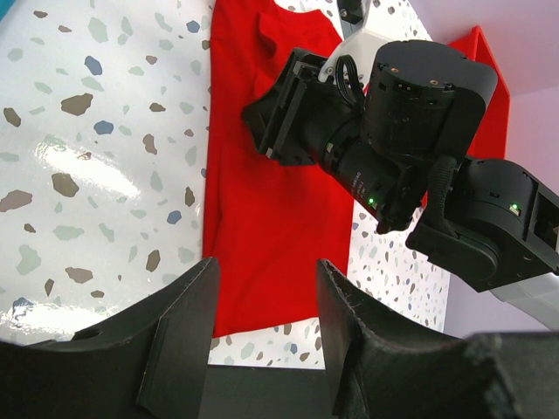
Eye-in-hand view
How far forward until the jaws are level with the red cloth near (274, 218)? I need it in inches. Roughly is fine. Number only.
7
